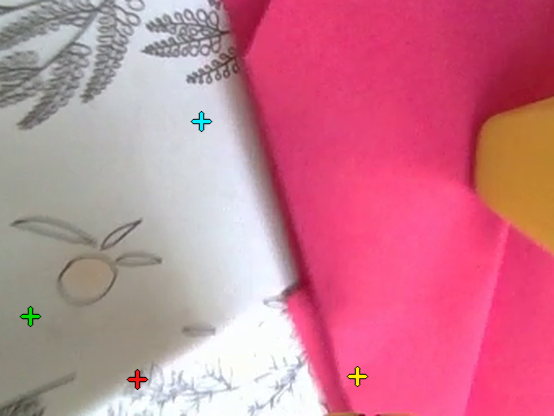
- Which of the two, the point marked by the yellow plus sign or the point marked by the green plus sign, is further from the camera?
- the point marked by the yellow plus sign
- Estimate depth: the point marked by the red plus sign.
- 4.4 inches
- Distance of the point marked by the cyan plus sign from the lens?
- 4.2 inches
